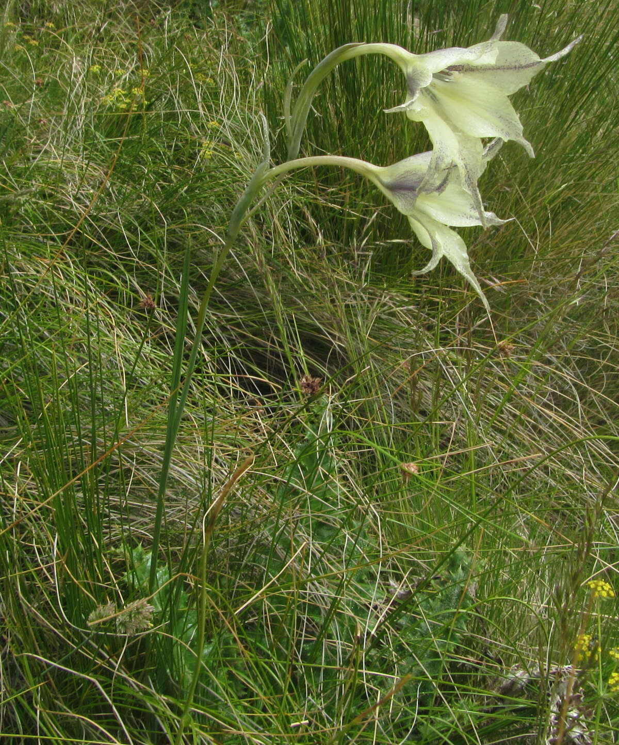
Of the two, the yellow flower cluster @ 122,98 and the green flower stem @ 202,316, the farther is the yellow flower cluster.
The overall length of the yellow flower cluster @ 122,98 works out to 0.036 m.
